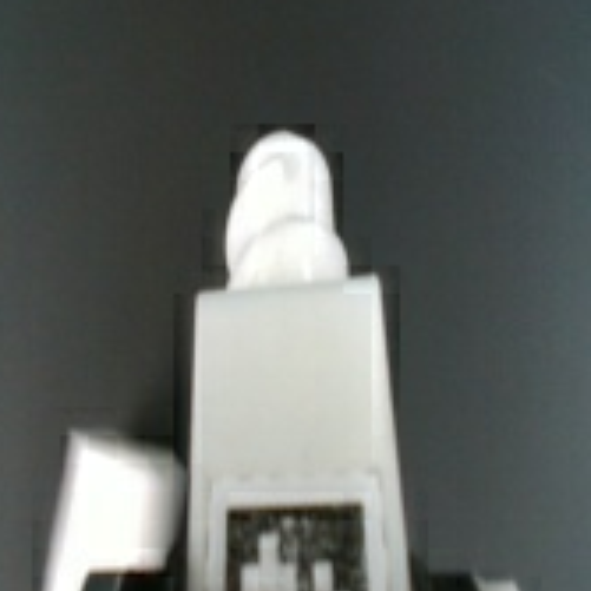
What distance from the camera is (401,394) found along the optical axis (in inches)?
6.49

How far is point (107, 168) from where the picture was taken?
170mm

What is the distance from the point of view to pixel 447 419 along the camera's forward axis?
164 mm

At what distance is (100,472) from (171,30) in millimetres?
88

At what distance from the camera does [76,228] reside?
0.553 ft

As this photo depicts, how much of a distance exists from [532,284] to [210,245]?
0.09 meters

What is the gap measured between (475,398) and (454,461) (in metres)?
0.01

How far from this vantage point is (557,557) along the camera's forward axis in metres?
0.16

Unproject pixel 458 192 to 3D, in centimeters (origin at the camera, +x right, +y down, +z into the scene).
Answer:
(4.8, -1.7, 16.8)

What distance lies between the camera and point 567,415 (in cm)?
16.4

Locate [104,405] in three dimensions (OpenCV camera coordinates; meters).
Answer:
(-0.057, 0.019, 0.165)

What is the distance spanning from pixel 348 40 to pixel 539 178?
60 millimetres

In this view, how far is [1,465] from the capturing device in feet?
0.54

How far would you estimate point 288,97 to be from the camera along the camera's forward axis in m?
0.17

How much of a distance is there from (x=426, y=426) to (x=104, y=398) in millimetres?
95

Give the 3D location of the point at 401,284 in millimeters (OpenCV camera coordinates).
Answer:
(31, -2, 167)

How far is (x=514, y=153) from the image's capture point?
16.9 centimetres

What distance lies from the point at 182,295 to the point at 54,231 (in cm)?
4.1
